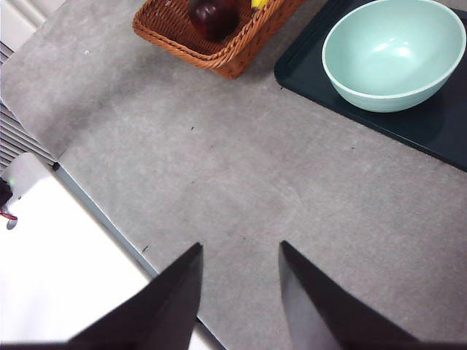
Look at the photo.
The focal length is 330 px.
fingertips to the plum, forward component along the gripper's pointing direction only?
36.9 centimetres
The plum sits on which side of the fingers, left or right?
left
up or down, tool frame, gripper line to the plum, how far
10.8 centimetres up
